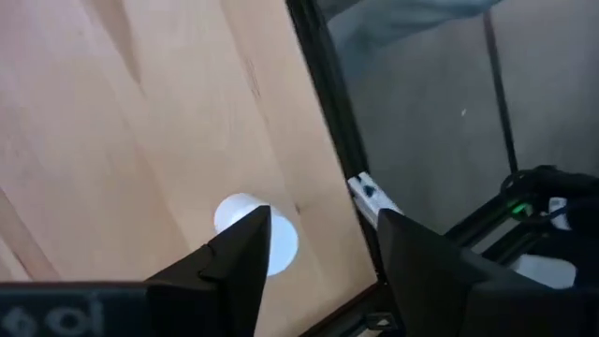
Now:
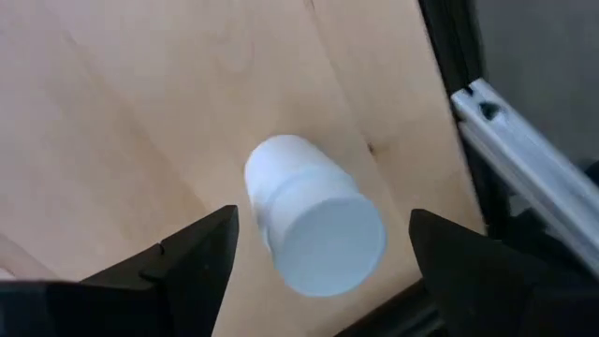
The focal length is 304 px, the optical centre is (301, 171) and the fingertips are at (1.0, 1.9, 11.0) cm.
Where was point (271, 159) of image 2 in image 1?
[238, 206]
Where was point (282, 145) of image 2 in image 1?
[243, 199]
